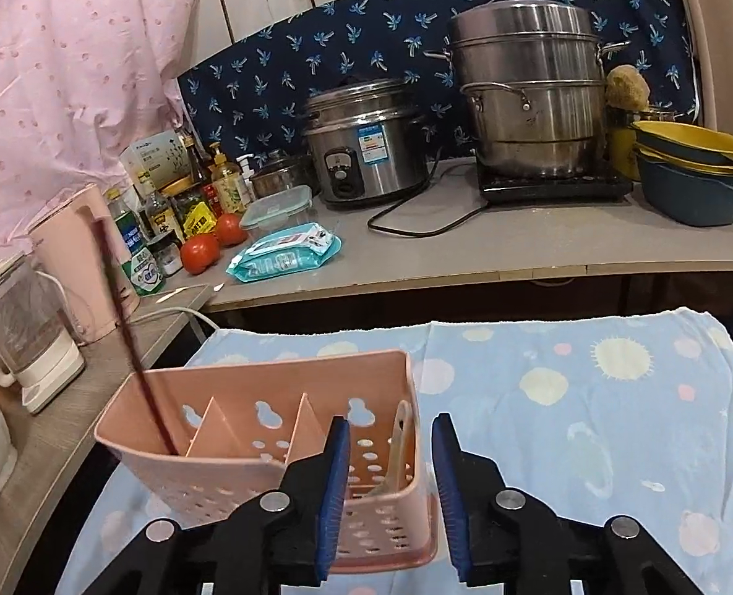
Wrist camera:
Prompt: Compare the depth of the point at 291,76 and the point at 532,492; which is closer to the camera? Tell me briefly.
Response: the point at 532,492

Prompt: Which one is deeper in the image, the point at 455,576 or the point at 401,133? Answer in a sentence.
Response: My answer is the point at 401,133.

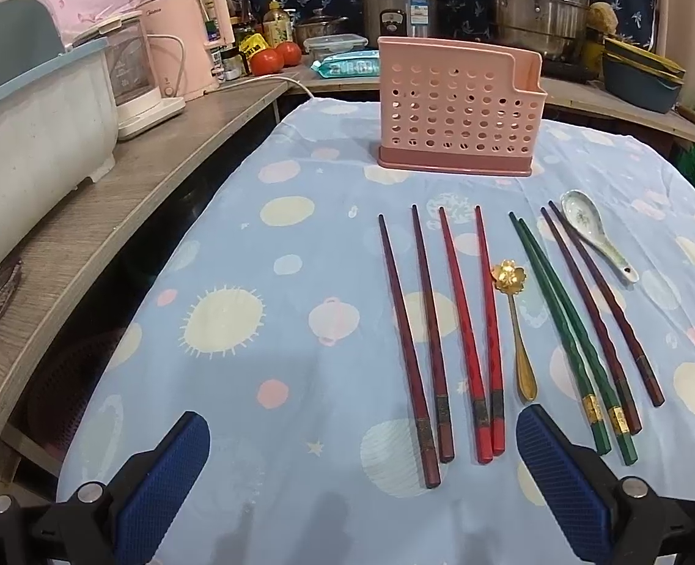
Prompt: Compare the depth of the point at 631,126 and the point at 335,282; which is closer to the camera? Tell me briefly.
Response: the point at 335,282

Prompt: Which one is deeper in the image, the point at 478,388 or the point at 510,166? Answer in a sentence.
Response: My answer is the point at 510,166.

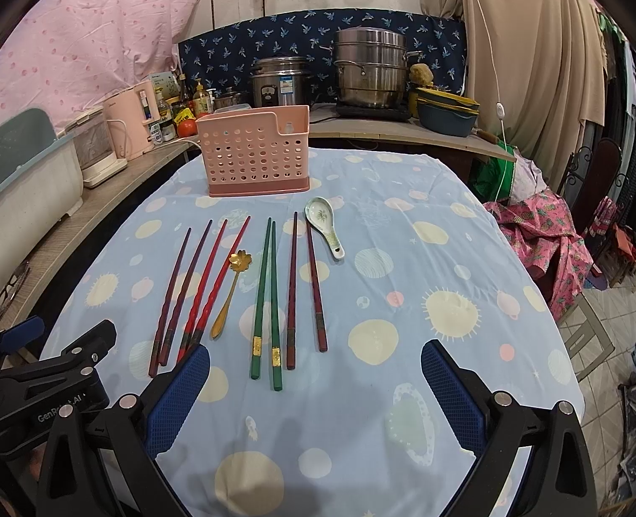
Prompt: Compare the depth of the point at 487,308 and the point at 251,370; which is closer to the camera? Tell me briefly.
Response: the point at 251,370

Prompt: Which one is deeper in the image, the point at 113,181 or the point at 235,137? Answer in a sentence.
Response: My answer is the point at 113,181.

